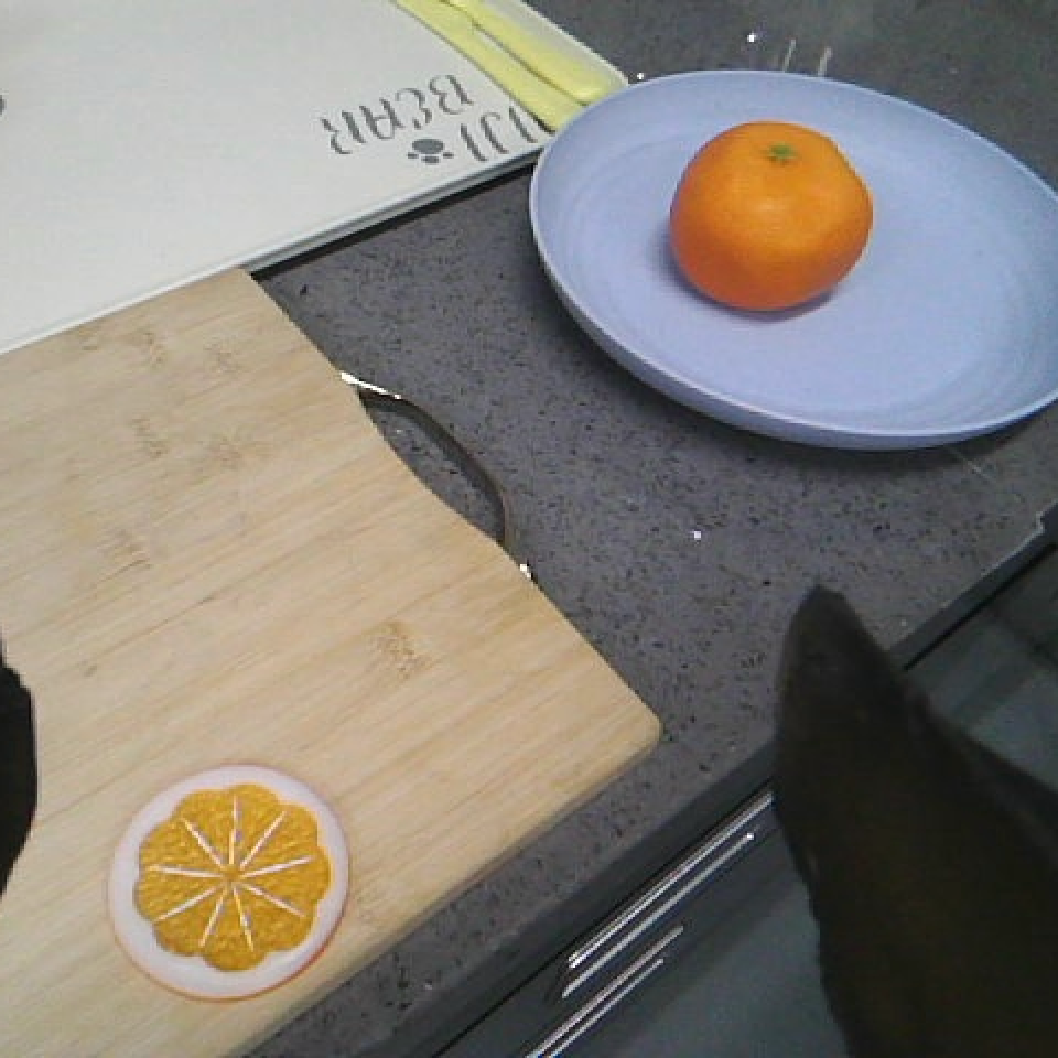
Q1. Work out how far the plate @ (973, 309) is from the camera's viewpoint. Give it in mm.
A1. 447mm.

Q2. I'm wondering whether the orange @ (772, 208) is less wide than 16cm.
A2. Yes.

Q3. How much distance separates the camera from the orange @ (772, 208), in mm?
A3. 395mm.

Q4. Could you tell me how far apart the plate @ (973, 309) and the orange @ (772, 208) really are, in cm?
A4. 11.5cm.

